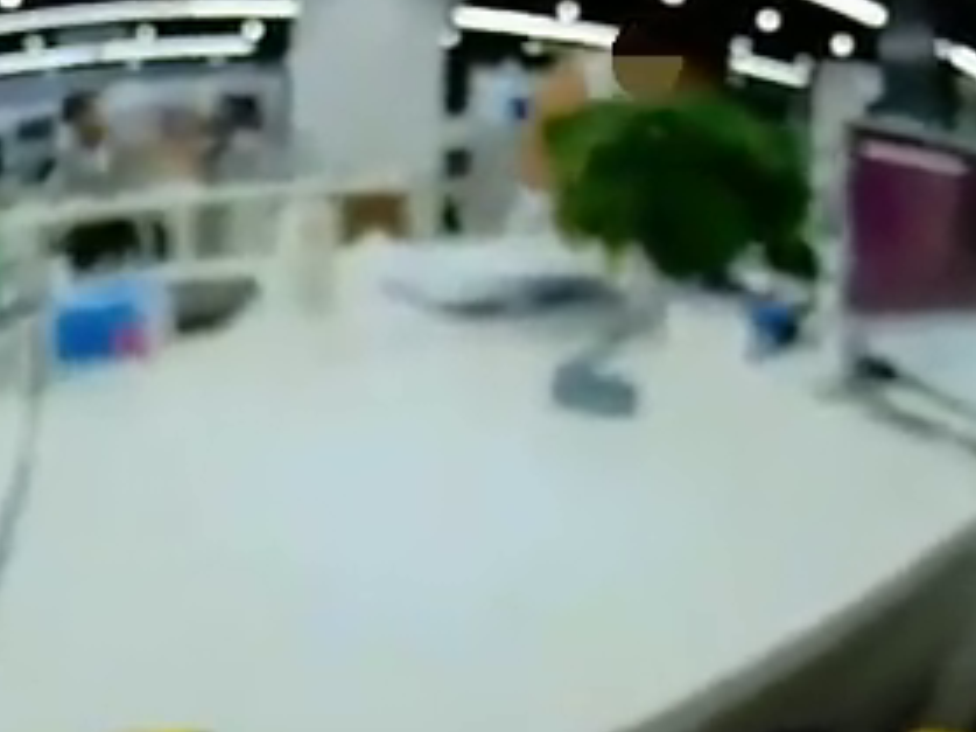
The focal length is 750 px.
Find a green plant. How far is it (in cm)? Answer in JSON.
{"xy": [690, 183], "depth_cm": 74.5}
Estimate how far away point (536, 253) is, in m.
1.24
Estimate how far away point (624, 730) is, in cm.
26.2
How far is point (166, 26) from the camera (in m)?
4.60
